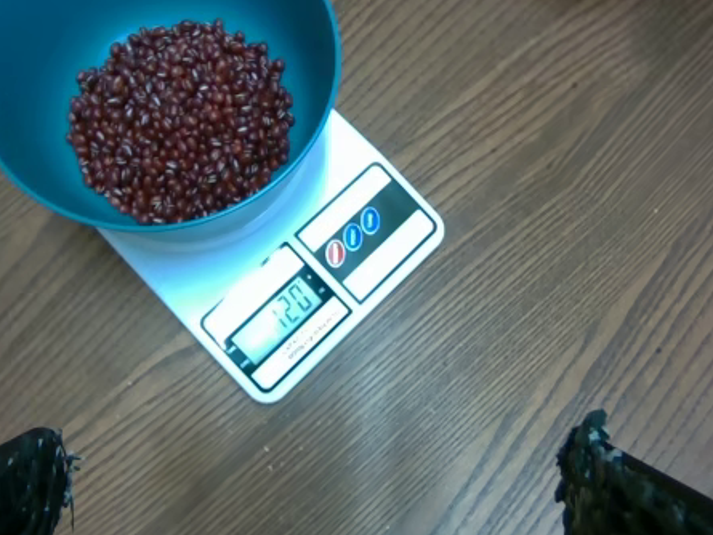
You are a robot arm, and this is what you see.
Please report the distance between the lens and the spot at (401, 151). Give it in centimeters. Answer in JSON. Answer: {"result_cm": 34.2}
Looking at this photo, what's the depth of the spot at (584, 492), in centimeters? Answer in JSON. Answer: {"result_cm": 9.2}
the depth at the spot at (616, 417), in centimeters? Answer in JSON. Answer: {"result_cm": 31.6}
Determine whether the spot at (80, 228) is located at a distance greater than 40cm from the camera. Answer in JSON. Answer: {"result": false}
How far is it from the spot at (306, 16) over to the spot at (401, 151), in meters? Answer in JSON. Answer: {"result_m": 0.107}
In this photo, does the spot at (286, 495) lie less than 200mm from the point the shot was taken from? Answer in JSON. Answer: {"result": false}
